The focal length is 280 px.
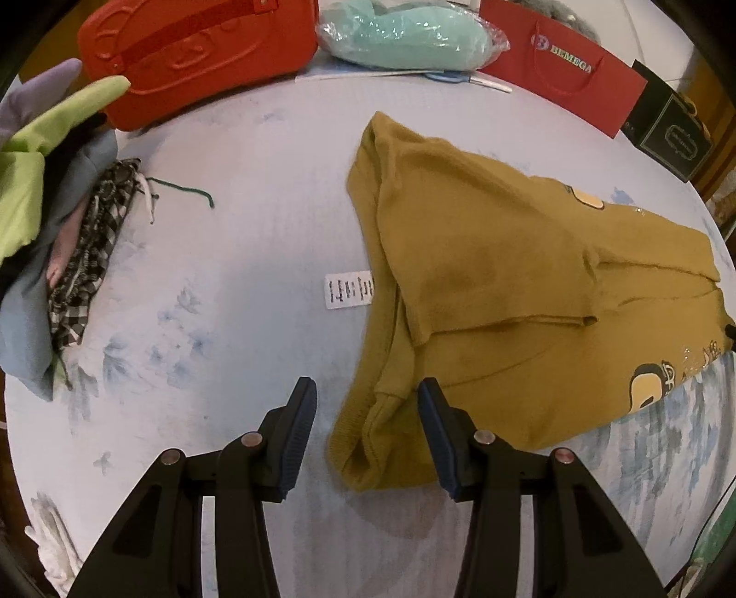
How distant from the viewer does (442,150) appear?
15.1 cm

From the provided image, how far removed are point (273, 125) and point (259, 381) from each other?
230mm

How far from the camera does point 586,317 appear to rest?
136 millimetres

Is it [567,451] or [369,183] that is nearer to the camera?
[567,451]

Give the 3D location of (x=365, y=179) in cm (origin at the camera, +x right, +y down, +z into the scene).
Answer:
(0.0, -8.8, 17.0)

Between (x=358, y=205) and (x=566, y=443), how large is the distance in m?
0.193

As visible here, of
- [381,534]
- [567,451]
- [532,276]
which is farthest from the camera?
[532,276]

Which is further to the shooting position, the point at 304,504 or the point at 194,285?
the point at 194,285

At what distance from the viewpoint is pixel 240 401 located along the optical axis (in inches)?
5.21

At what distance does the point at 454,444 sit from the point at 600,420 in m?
0.126

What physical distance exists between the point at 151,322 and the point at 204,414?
74 mm

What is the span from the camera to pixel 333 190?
0.594ft

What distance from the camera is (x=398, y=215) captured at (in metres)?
0.152

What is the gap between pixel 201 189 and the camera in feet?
0.613

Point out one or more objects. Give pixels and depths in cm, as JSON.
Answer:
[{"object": "floral tablecloth", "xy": [238, 258], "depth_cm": 16.2}, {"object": "mustard sweatshirt", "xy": [514, 295], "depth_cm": 13.6}]

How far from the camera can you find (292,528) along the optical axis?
109 mm

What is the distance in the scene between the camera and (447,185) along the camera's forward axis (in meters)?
0.155

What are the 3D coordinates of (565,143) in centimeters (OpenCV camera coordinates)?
(23.5, -20.1, 22.8)
